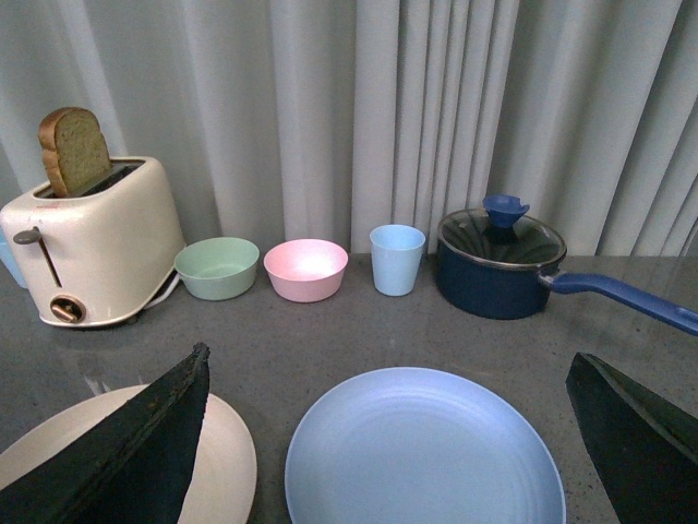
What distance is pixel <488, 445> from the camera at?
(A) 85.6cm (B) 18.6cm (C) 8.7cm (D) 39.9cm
(D) 39.9cm

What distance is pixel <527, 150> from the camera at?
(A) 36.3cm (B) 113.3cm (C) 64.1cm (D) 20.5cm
(C) 64.1cm

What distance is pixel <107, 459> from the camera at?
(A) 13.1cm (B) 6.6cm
(B) 6.6cm

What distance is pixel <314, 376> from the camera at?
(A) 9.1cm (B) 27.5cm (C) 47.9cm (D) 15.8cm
(C) 47.9cm

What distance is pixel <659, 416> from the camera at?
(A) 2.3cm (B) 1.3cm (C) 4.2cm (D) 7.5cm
(D) 7.5cm

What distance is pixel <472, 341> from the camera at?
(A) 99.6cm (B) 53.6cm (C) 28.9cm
(B) 53.6cm

